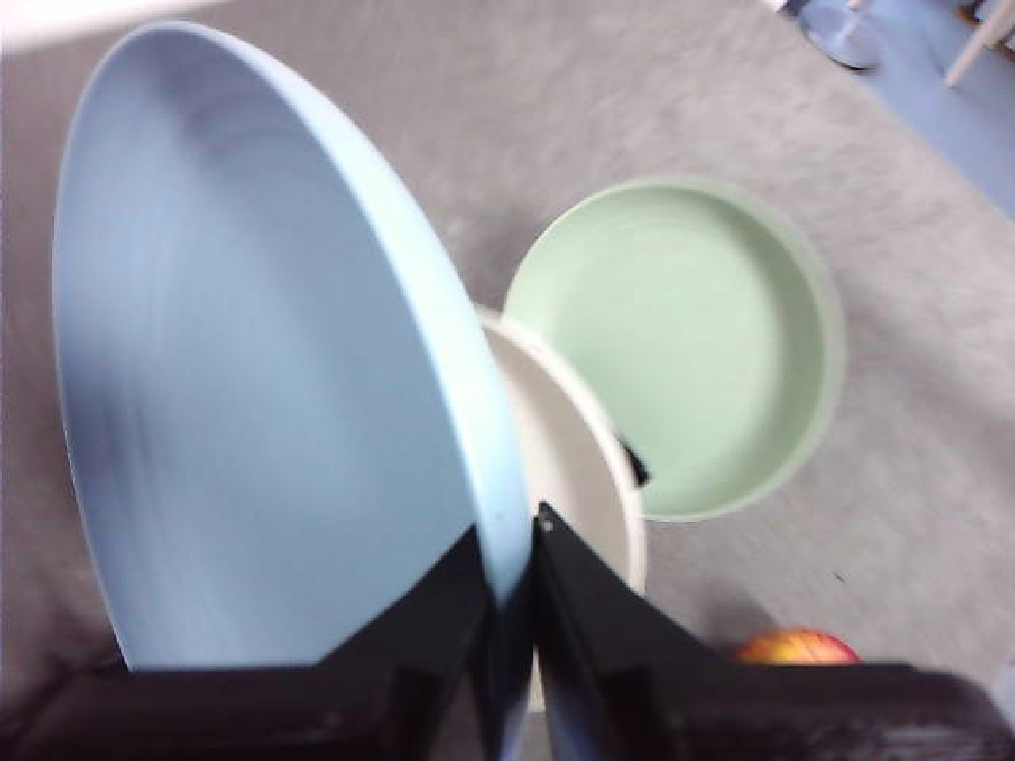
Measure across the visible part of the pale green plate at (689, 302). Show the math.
True size: about 18.6 cm
Edges: (598, 194), (793, 472)
Apparent size = sqrt((793 - 598)^2 + (472 - 194)^2) = 340 px
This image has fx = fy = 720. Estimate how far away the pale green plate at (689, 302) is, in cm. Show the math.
Depth = focal length * true size / apparent size = 720 * 18.6 / 340 = 39.4 cm
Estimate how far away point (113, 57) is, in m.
0.163
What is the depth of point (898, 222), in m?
0.708
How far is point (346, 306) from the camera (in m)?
0.155
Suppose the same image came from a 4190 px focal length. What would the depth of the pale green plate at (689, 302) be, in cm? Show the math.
Depth = focal length * true size / apparent size = 4190 * 18.6 / 340 = 229.2 cm
